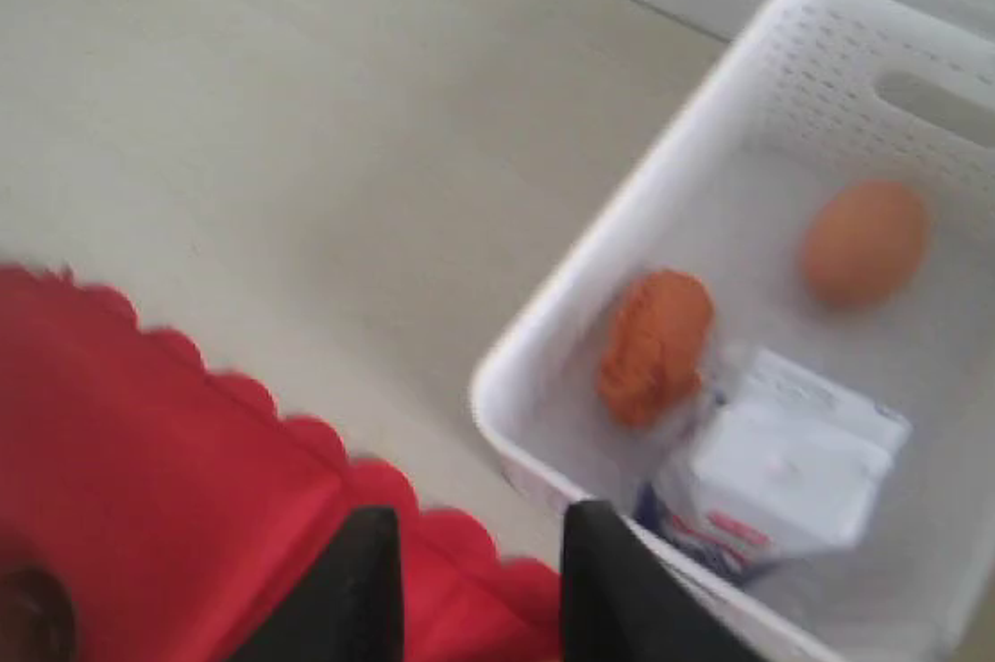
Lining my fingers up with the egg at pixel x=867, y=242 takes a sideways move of 15.4 cm right.
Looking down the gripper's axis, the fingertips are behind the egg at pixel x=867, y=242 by 22.9 cm.
